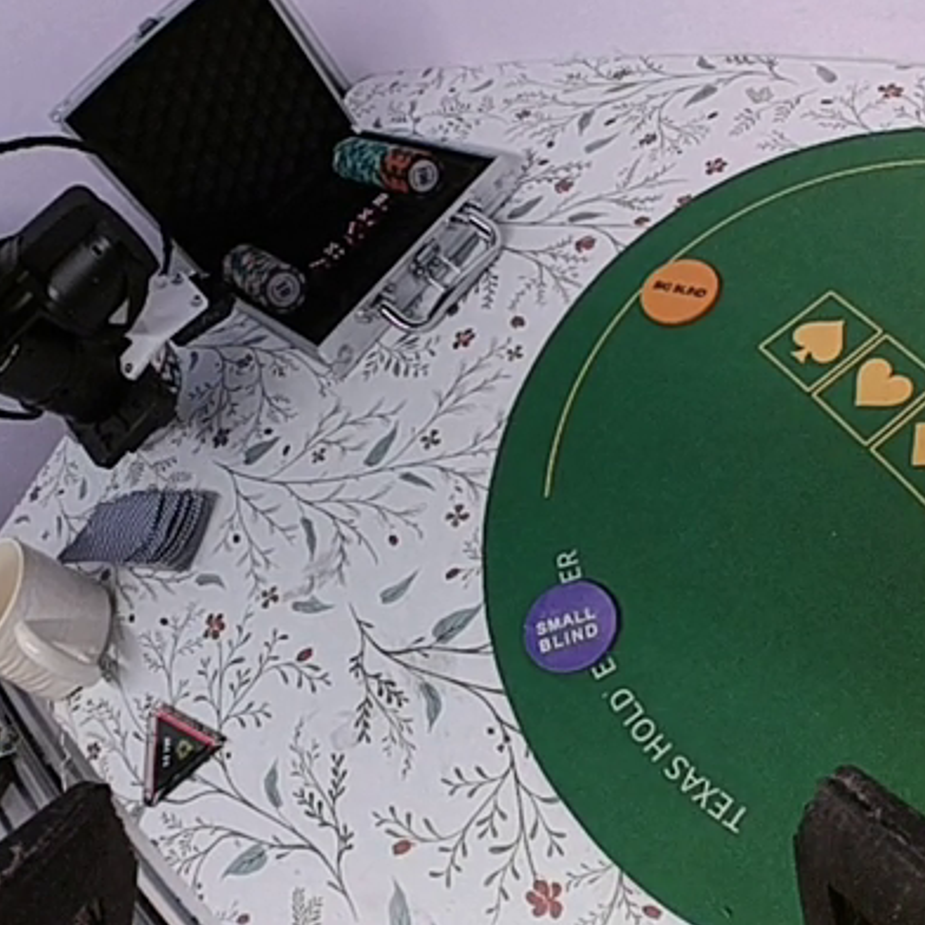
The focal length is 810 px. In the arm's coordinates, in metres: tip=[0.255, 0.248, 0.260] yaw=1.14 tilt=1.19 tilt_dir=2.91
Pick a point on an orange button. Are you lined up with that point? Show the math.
Orange button: at (683, 289)
Going straight down, the gripper lands at: (750, 910)
Error right in the image ≈ 0.031 m, after correcting for the viewing angle (in raw pixels, the point is left of the landing spot)
Error up in the image ≈ 0.337 m
Image right, in the arm's axes = (cos(yaw), sin(yaw)) = (cos(1.14), sin(1.14)) = (0.418, 0.909)
Image up, in the arm's axes = (-sin(yaw), cos(yaw)) = (-0.909, 0.418)
Move = error right × image right + error up × image up = 0.031 × (0.418, 0.909) + 0.337 × (-0.909, 0.418) = (-0.293, 0.169) m
New position = tip + move = (0.255, 0.248) + (-0.293, 0.169) = (-0.038, 0.417) m
Distance to move = √((-0.293)² + 0.169²) = 0.338 m
Lined up (within 0.02 m)? 0.338 ≥ 0.02, so no
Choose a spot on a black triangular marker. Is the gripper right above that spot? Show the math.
Black triangular marker: at (180, 744)
Going straight down, the gripper lands at: (750, 910)
Error right in the image ≈ -0.312 m
Error up in the image ≈ 0.116 m
Image right, in the arm's axes = (cos(yaw), sin(yaw)) = (cos(1.14), sin(1.14)) = (0.418, 0.909)
Image up, in the arm's axes = (-sin(yaw), cos(yaw)) = (-0.909, 0.418)
Move = error right × image right + error up × image up = -0.312 × (0.418, 0.909) + 0.116 × (-0.909, 0.418) = (-0.236, -0.235) m
New position = tip + move = (0.255, 0.248) + (-0.236, -0.235) = (0.019, 0.013) m
Distance to move = √((-0.236)² + (-0.235)²) = 0.333 m
Lined up (within 0.02 m)? 0.333 ≥ 0.02, so no
